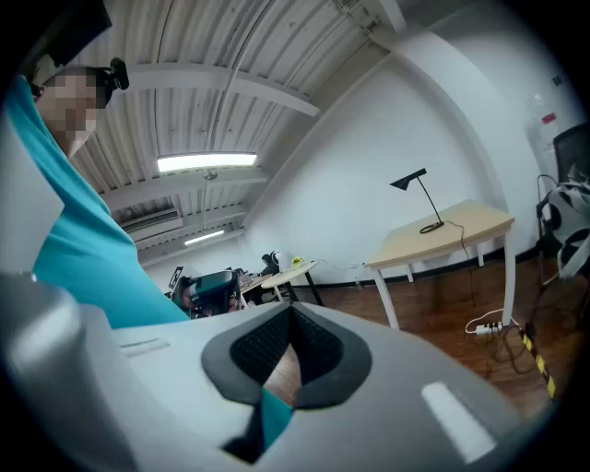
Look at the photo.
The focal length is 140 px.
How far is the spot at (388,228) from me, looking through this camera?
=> It's 1.88 m away.
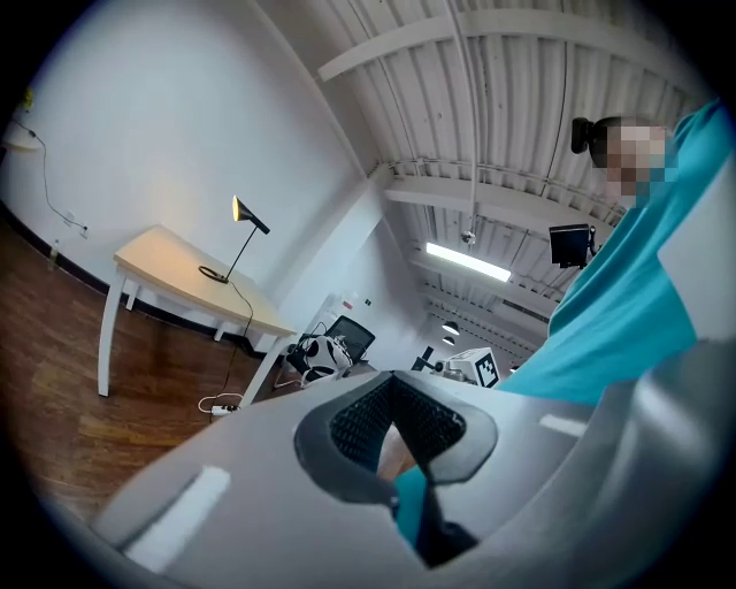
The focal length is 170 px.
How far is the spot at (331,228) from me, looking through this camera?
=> It's 2.05 m away.
